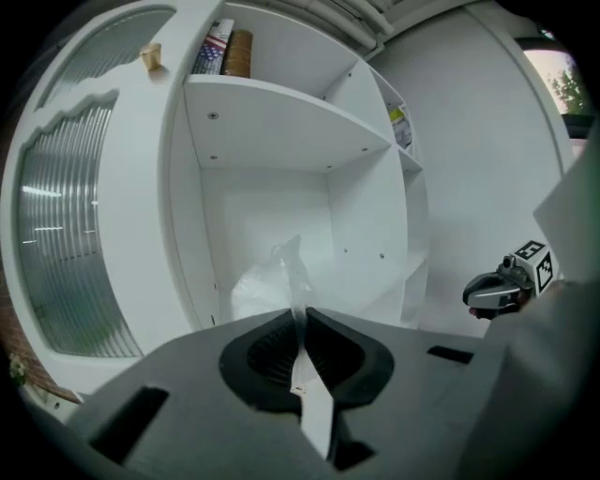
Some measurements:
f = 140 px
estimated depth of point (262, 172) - 0.348 m.
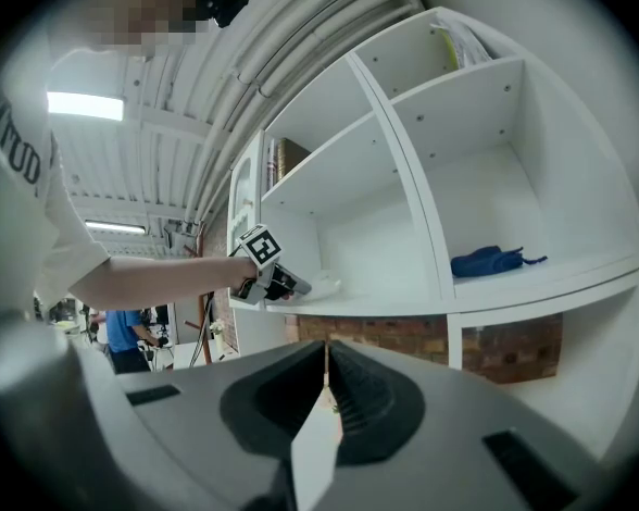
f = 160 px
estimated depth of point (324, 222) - 0.612 m.
